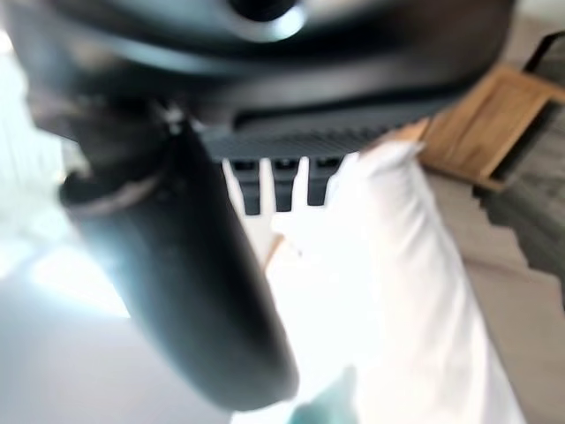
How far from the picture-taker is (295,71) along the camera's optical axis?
0.049m

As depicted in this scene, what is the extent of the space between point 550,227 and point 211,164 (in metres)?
1.251

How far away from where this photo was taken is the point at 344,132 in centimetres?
7.9

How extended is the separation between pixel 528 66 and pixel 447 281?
147.9cm

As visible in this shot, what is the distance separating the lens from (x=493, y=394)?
0.283 meters

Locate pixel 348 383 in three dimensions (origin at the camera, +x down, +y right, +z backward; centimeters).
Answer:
(26.1, 10.9, -43.0)

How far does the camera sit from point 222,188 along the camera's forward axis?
0.220 ft

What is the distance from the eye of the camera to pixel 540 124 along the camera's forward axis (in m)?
1.089

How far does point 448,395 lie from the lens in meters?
0.297

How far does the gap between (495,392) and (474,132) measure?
1.183m

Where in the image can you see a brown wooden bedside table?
(494, 124)

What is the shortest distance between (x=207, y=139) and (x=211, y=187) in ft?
0.107

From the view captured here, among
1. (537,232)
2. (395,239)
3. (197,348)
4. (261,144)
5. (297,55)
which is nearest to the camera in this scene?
(297,55)

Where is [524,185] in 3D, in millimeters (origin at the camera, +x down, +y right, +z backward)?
(-148, 991, -1069)

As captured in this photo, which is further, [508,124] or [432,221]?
[508,124]

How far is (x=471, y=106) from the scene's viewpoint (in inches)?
42.82

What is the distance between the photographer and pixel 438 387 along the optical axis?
30.8cm

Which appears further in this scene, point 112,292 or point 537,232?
point 537,232
